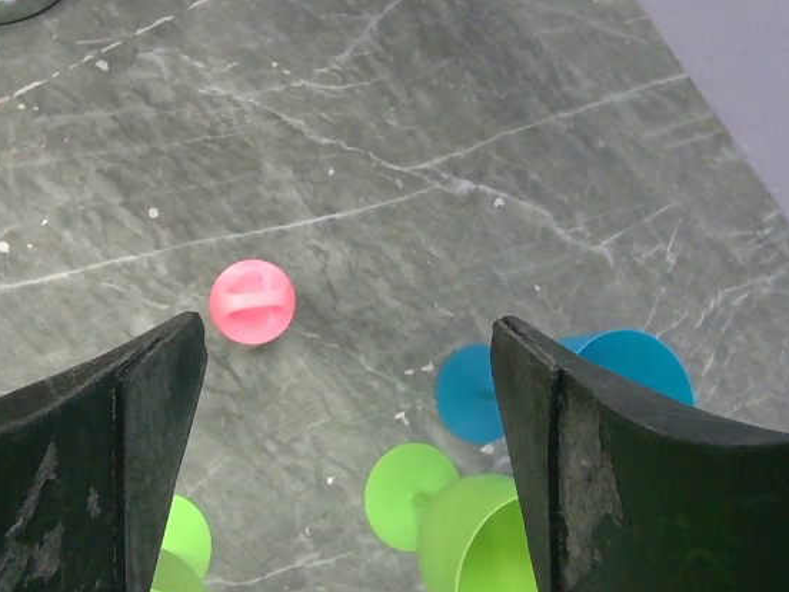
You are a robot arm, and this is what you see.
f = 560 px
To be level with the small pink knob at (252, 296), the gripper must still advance seven centimetres.
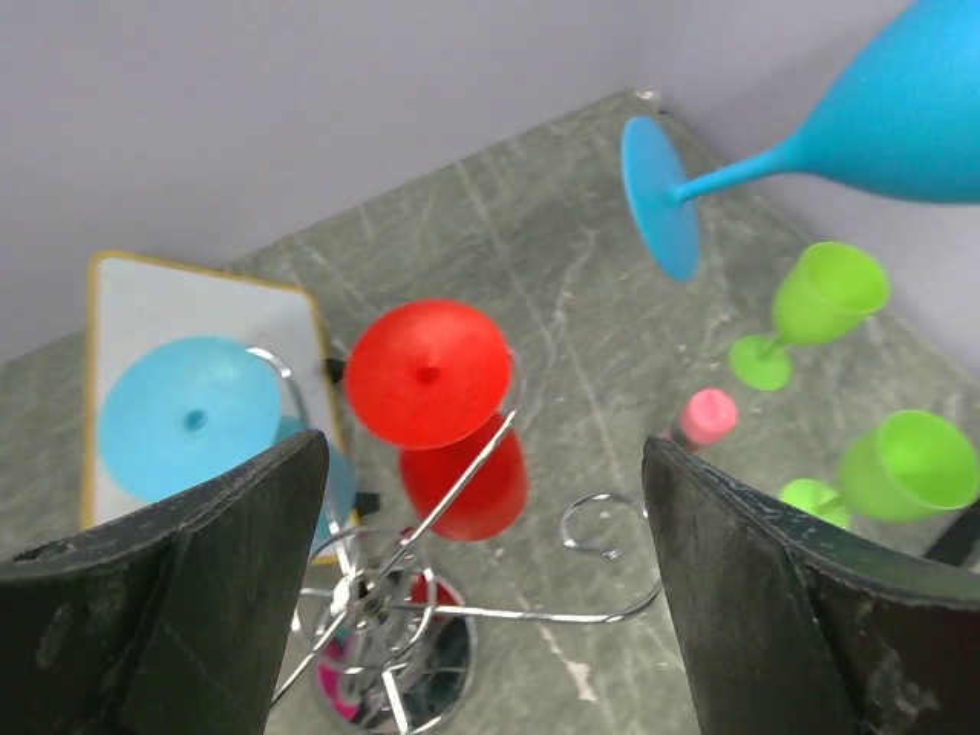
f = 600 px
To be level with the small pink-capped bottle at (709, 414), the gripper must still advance twenty-two centimetres.
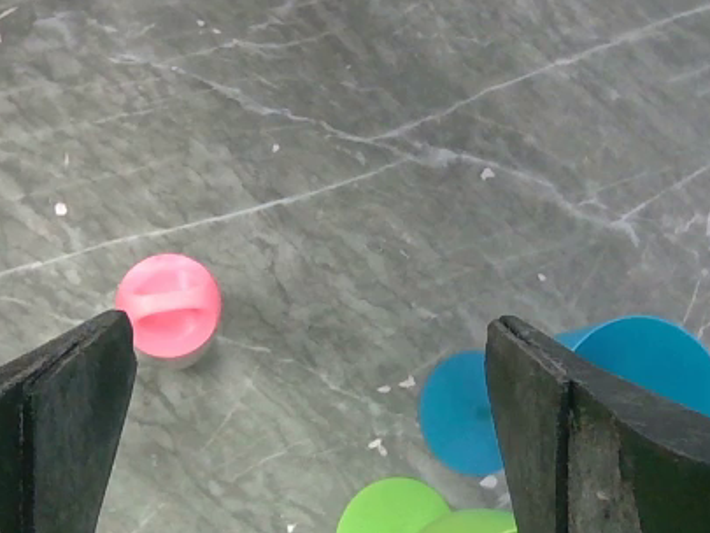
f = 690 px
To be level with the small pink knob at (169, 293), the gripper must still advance seven centimetres.
